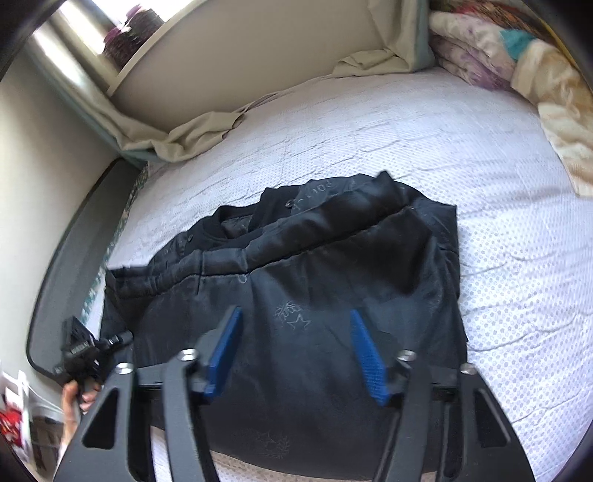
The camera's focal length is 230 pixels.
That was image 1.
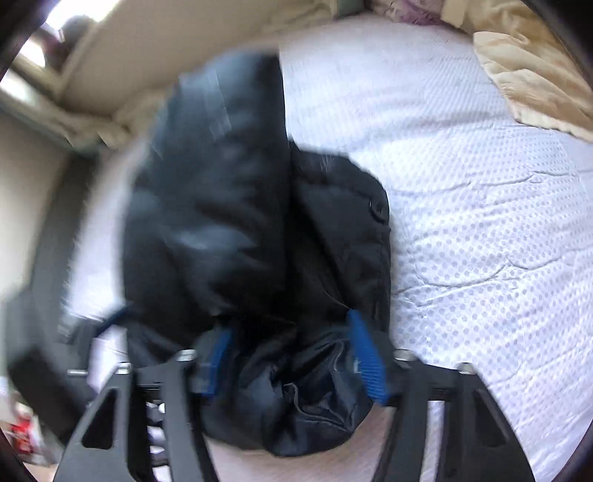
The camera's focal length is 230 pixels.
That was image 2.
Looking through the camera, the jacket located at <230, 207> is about 106 mm away.
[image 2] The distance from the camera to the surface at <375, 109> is 186 mm.
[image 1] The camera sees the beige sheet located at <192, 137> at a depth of 731 mm.
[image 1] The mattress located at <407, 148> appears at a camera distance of 282 mm.
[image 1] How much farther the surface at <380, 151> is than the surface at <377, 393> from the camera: 243 mm.
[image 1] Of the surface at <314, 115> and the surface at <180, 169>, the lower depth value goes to the surface at <314, 115>.
